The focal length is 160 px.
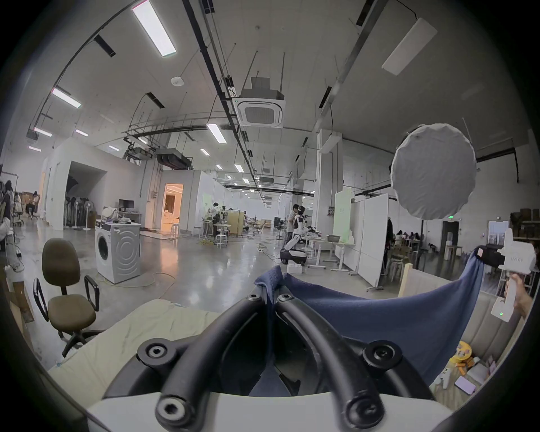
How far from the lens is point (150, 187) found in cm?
563.6

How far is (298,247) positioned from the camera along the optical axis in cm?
450.1

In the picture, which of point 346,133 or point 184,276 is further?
point 346,133

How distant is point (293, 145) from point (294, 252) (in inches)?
212.61

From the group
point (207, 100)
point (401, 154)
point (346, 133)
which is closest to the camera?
point (401, 154)

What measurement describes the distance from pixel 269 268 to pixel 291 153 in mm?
5917

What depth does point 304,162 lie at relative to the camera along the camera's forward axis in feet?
22.94

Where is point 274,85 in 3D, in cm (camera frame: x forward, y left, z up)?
(376.9, -14.2, 394.5)

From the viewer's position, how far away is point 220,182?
7527 millimetres

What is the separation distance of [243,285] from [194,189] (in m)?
5.32

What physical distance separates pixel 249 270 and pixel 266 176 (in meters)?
5.55

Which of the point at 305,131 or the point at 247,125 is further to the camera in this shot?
the point at 305,131

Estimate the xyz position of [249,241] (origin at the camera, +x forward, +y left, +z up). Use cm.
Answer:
(690.1, 92.3, -106.9)

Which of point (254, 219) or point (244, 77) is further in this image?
point (254, 219)

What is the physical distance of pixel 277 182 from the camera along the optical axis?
7808mm

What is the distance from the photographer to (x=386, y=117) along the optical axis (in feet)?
12.34

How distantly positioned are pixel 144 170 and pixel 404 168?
8186 millimetres

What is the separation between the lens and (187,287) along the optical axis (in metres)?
2.09

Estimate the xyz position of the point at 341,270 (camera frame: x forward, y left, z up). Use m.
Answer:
(3.558, -1.741, -1.322)

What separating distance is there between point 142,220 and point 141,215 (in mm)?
239

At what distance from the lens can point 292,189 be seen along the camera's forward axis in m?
7.53

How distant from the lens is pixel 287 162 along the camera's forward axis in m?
7.92

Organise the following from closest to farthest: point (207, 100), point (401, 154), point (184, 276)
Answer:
point (401, 154) < point (184, 276) < point (207, 100)
